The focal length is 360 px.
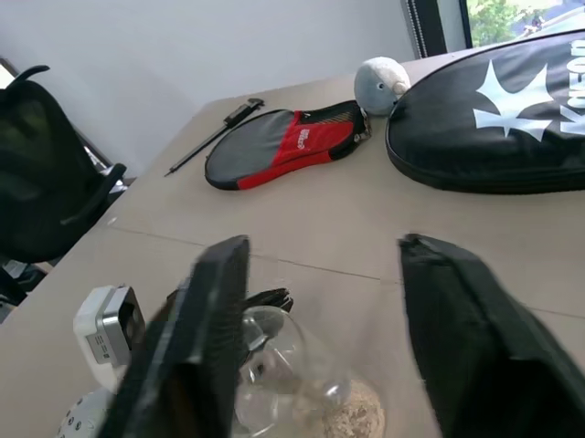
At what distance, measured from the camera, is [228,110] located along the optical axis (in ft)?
2.53

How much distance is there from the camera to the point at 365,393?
0.24 m

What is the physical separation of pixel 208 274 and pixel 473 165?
32.2cm

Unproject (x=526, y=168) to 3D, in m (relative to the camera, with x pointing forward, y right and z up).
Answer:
(0.301, 0.200, 0.043)

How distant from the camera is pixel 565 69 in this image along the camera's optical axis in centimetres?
33.9

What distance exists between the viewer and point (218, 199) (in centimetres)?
53.6

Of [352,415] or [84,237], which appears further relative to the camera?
[84,237]

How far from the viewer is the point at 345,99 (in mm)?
550

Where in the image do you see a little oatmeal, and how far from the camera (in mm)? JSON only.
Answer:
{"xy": [353, 412], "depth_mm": 237}

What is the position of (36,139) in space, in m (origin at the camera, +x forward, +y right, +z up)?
(0.963, -0.684, 0.217)

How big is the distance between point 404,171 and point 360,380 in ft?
0.73

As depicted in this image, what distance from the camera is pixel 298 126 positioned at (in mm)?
530

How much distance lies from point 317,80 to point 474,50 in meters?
0.28

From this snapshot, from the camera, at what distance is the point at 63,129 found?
0.95 m

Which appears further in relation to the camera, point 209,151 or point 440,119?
point 209,151

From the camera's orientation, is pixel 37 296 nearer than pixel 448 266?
No

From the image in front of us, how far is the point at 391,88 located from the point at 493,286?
16.66 inches

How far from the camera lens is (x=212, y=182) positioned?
0.56m
